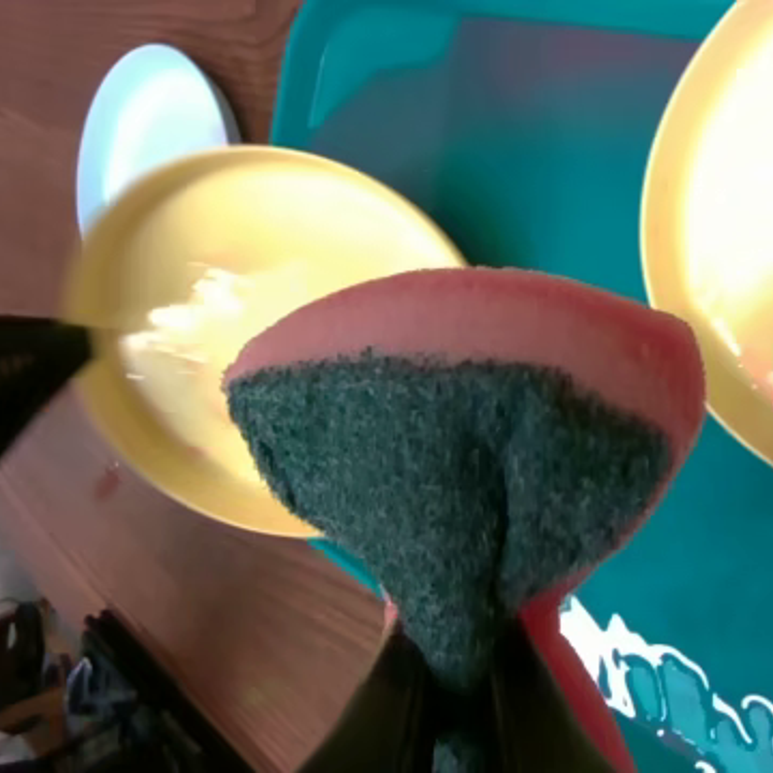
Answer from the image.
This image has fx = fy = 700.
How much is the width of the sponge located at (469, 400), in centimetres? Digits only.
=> 4.3
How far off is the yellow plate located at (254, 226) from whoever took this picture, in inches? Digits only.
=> 11.0
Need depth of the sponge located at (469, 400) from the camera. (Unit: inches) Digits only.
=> 2.9
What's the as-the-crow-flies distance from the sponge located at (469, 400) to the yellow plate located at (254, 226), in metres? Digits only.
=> 0.232
